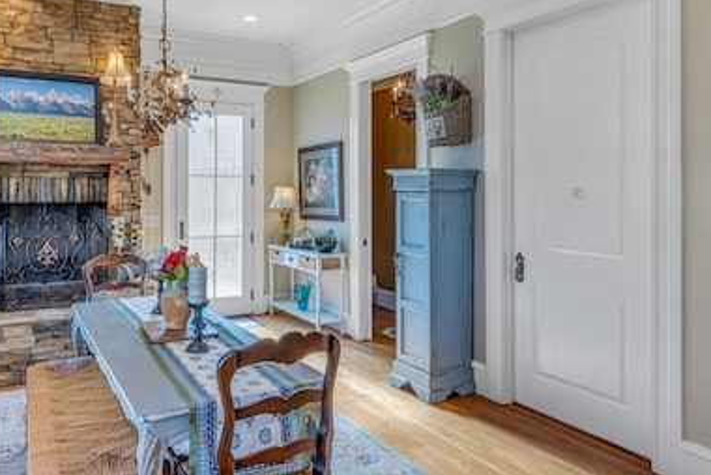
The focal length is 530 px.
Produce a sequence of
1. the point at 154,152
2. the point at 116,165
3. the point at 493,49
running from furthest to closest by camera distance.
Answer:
the point at 154,152, the point at 116,165, the point at 493,49

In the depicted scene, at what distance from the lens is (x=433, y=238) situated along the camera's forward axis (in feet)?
12.0

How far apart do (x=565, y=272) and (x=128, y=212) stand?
339cm

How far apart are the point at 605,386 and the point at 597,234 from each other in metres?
0.84

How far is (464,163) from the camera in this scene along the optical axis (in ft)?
12.8

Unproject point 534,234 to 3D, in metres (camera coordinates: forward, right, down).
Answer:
(3.58, 1.10, -0.04)

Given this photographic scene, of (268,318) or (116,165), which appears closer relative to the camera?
(116,165)

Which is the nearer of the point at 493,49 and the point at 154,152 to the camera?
the point at 493,49

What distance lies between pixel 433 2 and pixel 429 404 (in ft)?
9.43

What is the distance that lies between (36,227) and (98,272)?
64 cm

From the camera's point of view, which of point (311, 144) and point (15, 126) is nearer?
point (15, 126)

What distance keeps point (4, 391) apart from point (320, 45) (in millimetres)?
4102

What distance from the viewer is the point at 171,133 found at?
201 inches

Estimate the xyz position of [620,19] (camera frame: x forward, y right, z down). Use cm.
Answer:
(303, 141, -120)

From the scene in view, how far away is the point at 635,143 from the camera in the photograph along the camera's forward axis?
9.93ft

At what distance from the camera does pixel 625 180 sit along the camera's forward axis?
3092 mm

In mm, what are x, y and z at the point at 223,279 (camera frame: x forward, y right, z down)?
(5640, -1435, 442)

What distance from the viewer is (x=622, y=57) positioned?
3.05 meters

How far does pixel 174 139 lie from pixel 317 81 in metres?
1.61

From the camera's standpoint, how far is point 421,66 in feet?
13.7

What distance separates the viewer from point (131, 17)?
4.34 metres

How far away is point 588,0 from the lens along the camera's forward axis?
3050 millimetres

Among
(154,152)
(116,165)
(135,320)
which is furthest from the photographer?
(154,152)
